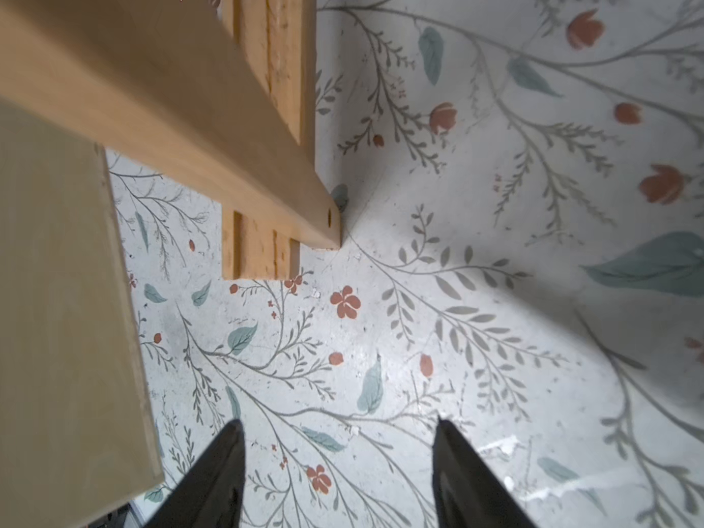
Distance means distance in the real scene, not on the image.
The distance from the point at 399,304 to the point at 662,223 is 9.7 cm.
Measured from the camera, the point at 690,39 is 10.5 cm away.
From the point at 642,328 to the point at 575,21 it is 10.1 cm.
In camera coordinates, the point at 662,223 has a depth of 11.2 cm.
Looking through the camera, the point at 668,410 is about 11.7 cm away.
The estimated depth of the point at 356,17 from the camera is 15.9 cm.
